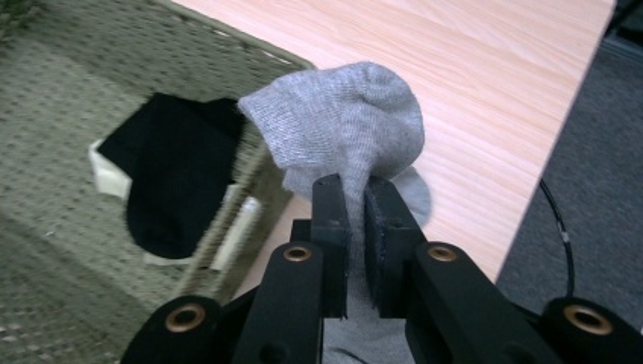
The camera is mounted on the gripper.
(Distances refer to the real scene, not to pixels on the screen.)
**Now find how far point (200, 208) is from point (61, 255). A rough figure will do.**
about 6 inches

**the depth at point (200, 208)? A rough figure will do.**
about 11 inches

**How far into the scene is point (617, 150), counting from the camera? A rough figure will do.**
about 37 inches

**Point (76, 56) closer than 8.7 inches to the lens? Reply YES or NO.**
NO

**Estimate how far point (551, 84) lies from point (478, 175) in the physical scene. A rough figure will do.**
about 5 inches

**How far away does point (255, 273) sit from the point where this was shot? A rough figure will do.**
about 12 inches

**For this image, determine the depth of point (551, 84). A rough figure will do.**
about 13 inches

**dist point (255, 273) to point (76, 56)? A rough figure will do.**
about 12 inches

